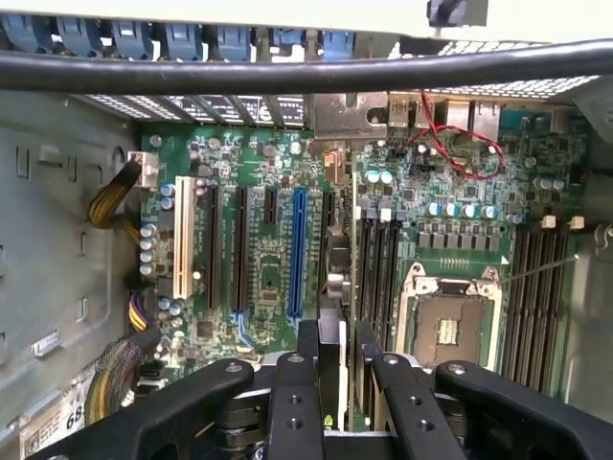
Does the point at (171,36) lie beyond 270 mm of the camera?
Answer:
no
Tell me the distance from the camera to the point at (261,433).
Answer:
Close to 99 mm.
Less than 60 mm between the lens and the card at (330,358)?
Answer:
no
I want to know how far the point at (453,395) is from the camera.
Answer:
Approximately 100 mm.
need distance the card at (330,358) to the point at (285,56)
Answer:
About 123 mm apart.
how far apart the point at (533,291) and the point at (453,395)
Answer:
Somewhere around 221 mm.
